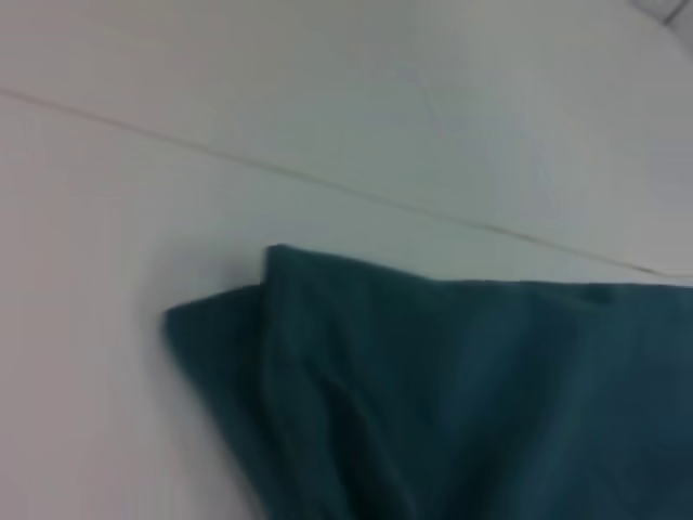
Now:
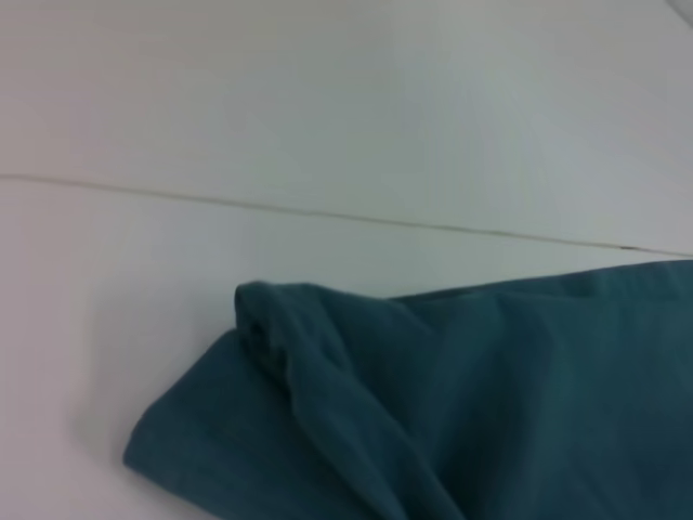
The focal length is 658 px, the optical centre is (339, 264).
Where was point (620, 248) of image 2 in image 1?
[635, 266]
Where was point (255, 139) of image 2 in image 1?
[302, 113]
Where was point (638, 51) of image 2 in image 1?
[656, 88]
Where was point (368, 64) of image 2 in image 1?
[409, 60]
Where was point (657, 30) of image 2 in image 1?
[675, 72]
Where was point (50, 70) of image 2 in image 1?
[114, 20]
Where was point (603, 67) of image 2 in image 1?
[624, 98]
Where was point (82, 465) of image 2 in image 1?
[133, 390]
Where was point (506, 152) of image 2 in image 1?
[533, 161]
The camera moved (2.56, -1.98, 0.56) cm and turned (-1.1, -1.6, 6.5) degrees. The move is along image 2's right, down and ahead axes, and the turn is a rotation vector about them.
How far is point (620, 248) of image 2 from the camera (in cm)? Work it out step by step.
Same point in image 1: (635, 266)
Lens distortion: small
With the camera's turn undone = (635, 266) rotated by (1.1, 1.6, -6.5) degrees = (655, 218)
Shift in x = 655 − 620 = 35 px
Pixels from centre = 655 − 339 = 316 px
Depth = (focal length × move right − pixels from centre × move ahead) / shift = (658 × 2.56 − 316 × 0.56) / 35 = (1684.48 − 176.96) / 35 = 1507.52 / 35 = 43.1 cm
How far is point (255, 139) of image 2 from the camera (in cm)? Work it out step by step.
Same point in image 1: (302, 113)
Lens distortion: small
With the camera's turn undone = (302, 113) rotated by (1.1, 1.6, -6.5) degrees = (303, 104)
Shift in x = 303 − 255 = 48 px
Pixels from centre = 303 − 339 = -36 px
Depth = (focal length × move right − pixels from centre × move ahead) / shift = (658 × 2.56 − (-36) × 0.56) / 48 = (1684.48 − (-20.16)) / 48 = 1704.64 / 48 = 35.5 cm
